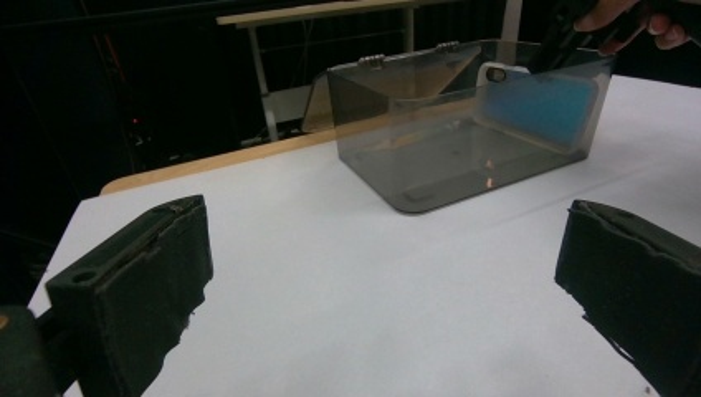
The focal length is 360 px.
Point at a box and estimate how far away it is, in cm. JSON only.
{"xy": [453, 124], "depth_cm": 27.7}
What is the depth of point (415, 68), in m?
0.429
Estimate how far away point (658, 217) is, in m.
0.273
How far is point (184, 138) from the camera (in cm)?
168.2
